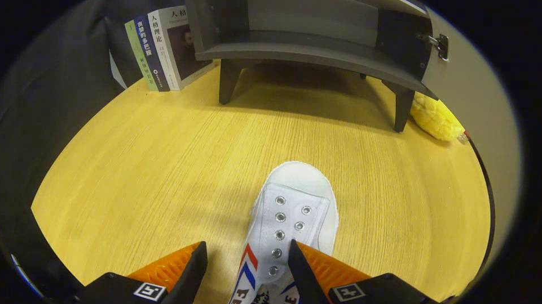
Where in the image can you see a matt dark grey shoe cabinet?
(305, 25)

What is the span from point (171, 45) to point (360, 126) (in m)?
0.216

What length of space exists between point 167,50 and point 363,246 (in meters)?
0.266

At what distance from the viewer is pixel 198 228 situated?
97mm

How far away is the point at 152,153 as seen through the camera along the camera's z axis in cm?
13.6

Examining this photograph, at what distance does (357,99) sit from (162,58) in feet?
0.739

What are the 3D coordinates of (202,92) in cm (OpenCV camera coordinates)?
(-7.7, -8.2, 19.3)

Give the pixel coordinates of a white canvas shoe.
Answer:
[291,228]

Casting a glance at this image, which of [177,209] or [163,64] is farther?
[163,64]

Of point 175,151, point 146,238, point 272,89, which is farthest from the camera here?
point 272,89

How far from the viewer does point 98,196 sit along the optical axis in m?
0.109

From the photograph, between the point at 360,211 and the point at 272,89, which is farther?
the point at 272,89

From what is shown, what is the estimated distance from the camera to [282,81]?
0.201 metres

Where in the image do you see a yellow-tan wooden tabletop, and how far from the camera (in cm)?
(158, 172), 12.4 cm

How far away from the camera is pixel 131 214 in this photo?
0.330ft

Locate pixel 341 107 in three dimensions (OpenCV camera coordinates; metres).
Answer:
(0.070, -0.052, 0.169)

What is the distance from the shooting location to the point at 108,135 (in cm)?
15.9

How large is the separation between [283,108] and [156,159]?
12.2 centimetres

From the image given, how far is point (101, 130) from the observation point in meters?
0.169

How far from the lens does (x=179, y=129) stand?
6.04 inches
